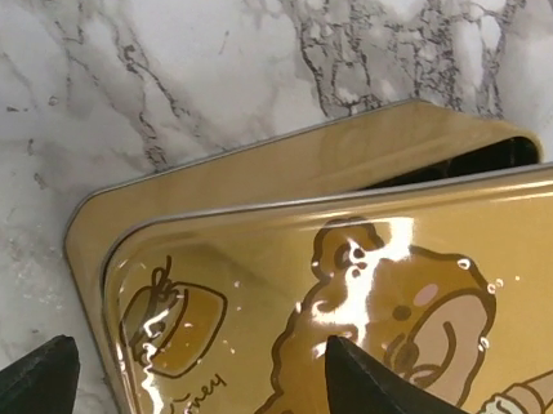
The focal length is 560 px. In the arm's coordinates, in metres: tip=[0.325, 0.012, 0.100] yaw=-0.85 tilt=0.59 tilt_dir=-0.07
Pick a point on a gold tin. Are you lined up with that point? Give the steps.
Gold tin: pixel (508, 281)
Where the gripper would land: (188, 332)
Gap right in the image ≈ 0.087 m
Gap up in the image ≈ 0.011 m
Image right, in the arm's axes = (cos(yaw), sin(yaw)) = (cos(-0.85), sin(-0.85)) = (0.660, -0.751)
Image up, in the arm's axes = (-sin(yaw), cos(yaw)) = (0.751, 0.660)
Move = gap right * image right + gap up * image up = 0.087 * (0.660, -0.751) + 0.011 * (0.751, 0.660) = (0.066, -0.058) m
Goal = tip + move = (0.325, 0.012) + (0.066, -0.058) = (0.391, -0.046) m
Distance to move = sqrt(0.066^2 + (-0.058)^2) = 0.088 m
Lined up (within 0.02 m)? 0.088 >= 0.02, so no
